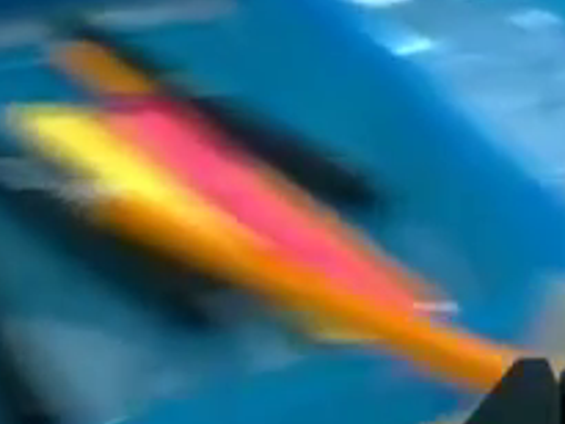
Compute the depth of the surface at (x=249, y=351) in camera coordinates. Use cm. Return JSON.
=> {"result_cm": 21}
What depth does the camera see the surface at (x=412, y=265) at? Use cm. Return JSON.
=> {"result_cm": 23}
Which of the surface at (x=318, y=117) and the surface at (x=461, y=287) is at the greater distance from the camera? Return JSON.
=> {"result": "surface at (x=318, y=117)"}
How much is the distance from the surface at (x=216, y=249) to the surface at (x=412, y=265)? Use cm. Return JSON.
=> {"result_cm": 5}
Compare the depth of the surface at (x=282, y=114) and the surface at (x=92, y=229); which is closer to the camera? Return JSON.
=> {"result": "surface at (x=92, y=229)"}
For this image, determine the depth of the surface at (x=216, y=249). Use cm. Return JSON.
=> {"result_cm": 21}
